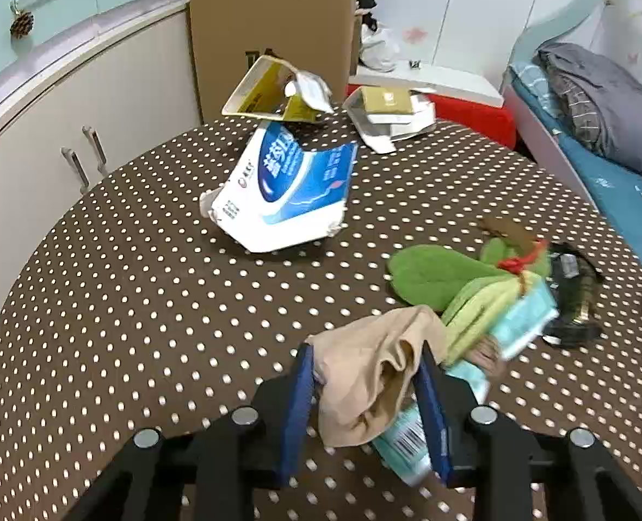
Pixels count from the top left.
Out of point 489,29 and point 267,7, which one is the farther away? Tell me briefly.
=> Point 489,29, I'd say.
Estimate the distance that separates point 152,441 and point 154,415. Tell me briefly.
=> Roughly 9.4 centimeters in a straight line.
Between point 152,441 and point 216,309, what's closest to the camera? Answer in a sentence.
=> It looks like point 152,441 is nearer.
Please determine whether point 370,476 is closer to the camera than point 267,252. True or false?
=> True.
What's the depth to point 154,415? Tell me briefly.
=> About 14.2 centimeters from the camera.
